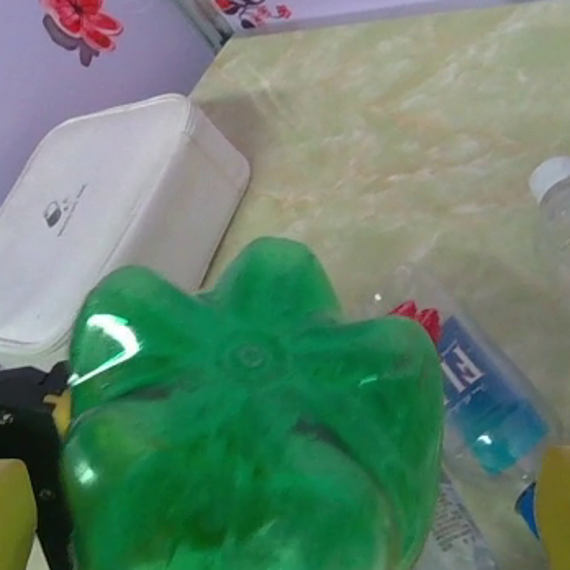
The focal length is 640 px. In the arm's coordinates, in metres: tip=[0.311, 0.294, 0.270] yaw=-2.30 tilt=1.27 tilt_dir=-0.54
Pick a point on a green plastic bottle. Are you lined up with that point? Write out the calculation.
Green plastic bottle: at (254, 439)
Going straight down, the gripper lands at: (283, 485)
Offset right in the image ~ 0.006 m, ignoring height (the point only appears left of the landing spot because of the viewpoint)
Offset up in the image ~ 0.000 m
Image right, in the arm's axes = (cos(yaw), sin(yaw)) = (cos(-2.30), sin(-2.30)) = (-0.666, -0.746)
Image up, in the arm's axes = (-sin(yaw), cos(yaw)) = (0.746, -0.666)
Move = offset right * image right + offset up * image up = 0.006 * (-0.666, -0.746) + 0.000 * (0.746, -0.666) = (-0.004, -0.004) m
Goal = tip + move = (0.311, 0.294) + (-0.004, -0.004) = (0.307, 0.290) m
Distance to move = sqrt((-0.004)**2 + (-0.004)**2) = 0.006 m
Lined up (within 0.02 m)? 0.006 < 0.02, so yes
